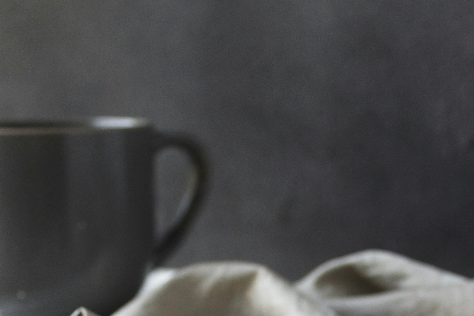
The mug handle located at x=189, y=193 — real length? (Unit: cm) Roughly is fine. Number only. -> 6
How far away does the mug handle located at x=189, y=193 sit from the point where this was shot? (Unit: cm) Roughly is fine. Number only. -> 54
